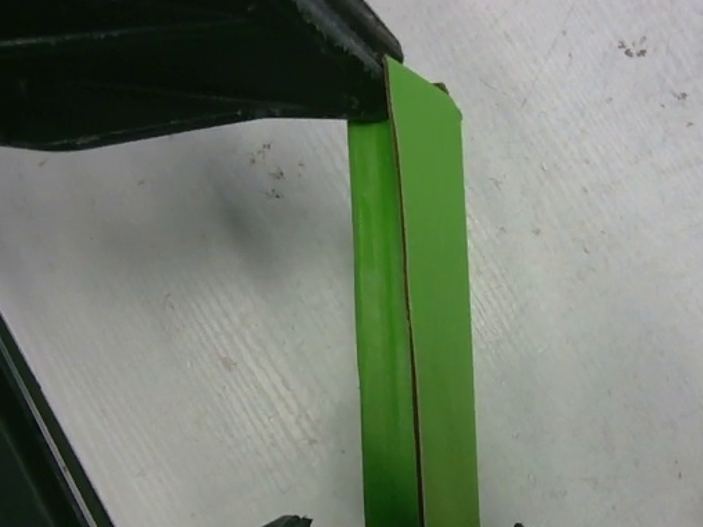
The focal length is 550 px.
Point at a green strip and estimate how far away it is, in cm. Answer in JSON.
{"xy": [382, 325], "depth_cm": 11.3}
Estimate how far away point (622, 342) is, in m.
0.20
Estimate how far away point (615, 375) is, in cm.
20.2
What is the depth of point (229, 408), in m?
0.20
